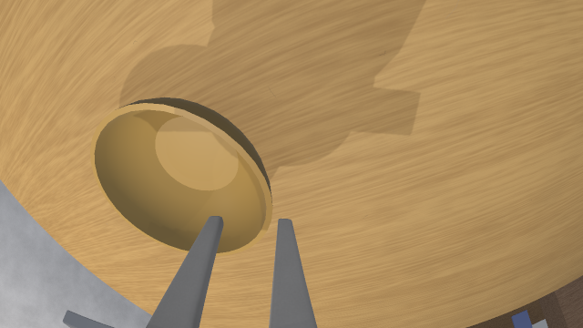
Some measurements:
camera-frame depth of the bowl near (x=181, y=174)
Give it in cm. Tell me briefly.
It's about 16.4 centimeters away.
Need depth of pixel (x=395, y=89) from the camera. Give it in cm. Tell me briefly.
12.4 centimeters, roughly.
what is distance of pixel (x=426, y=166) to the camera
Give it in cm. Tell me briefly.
That's 15.0 centimeters.
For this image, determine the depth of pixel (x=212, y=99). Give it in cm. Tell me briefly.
That's 13.6 centimeters.
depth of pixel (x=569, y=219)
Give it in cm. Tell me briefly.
About 17.3 centimeters.
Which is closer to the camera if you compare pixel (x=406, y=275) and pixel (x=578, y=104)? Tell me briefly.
Pixel (x=578, y=104) sits closer.
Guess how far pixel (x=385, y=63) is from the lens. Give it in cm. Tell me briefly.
Roughly 11.7 centimeters from the viewpoint.
